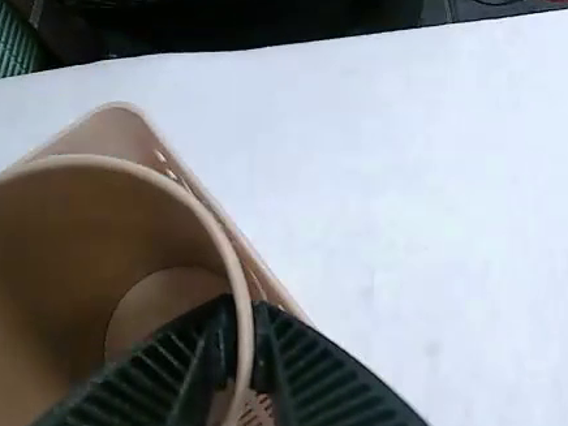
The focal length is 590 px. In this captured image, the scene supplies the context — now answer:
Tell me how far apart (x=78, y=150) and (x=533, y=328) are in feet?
0.822

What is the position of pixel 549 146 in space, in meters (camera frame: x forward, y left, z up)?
(0.366, -0.162, 0.041)

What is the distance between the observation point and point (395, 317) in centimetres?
33.6

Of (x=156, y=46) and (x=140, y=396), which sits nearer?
(x=140, y=396)

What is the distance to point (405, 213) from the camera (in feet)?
1.187

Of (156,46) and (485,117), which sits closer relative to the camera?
(485,117)

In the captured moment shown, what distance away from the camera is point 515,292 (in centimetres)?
33.2

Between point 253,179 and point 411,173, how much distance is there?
0.333 ft

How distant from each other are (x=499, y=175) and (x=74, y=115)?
299 mm

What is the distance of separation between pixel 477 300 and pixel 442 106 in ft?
0.432

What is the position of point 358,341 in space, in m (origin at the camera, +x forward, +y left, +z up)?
(0.333, -0.042, -0.073)

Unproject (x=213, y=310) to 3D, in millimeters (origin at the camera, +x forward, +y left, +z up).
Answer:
(127, 15, -21)

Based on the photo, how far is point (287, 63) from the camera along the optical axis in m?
0.423

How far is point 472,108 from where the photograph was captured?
0.385 m

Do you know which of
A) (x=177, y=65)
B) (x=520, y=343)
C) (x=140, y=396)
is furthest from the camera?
(x=177, y=65)

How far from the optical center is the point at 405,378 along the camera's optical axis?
1.051ft

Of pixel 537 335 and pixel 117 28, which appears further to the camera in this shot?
pixel 117 28

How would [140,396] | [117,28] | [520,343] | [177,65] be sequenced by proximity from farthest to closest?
[117,28], [177,65], [520,343], [140,396]

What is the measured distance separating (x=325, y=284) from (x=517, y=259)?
110 mm

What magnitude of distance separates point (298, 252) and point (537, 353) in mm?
142

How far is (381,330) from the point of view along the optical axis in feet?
1.095

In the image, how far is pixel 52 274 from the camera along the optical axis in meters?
0.175

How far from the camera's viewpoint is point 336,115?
1.307ft
